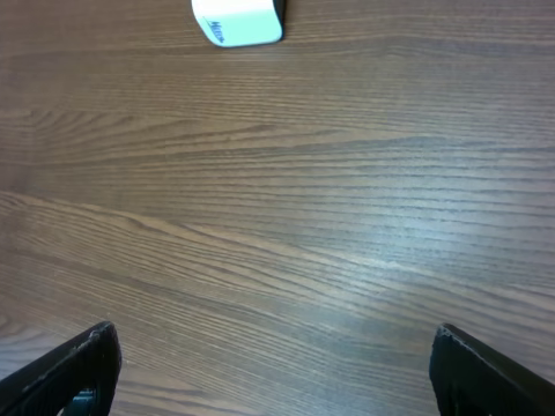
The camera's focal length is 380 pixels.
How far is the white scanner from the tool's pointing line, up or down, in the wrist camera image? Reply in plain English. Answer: Go 84 mm up.
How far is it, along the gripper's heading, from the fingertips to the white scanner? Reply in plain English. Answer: Roughly 365 mm.
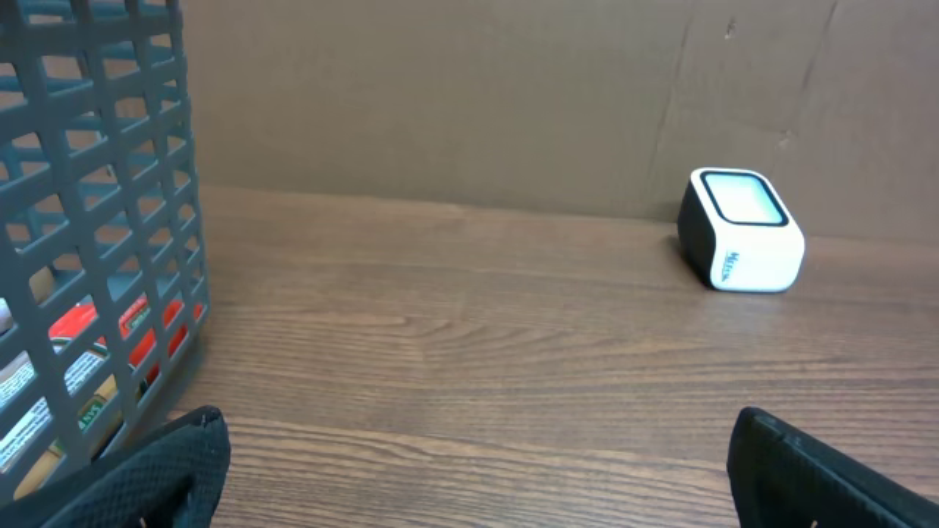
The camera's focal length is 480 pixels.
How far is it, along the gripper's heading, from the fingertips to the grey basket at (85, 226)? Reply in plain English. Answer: Roughly 110 mm.
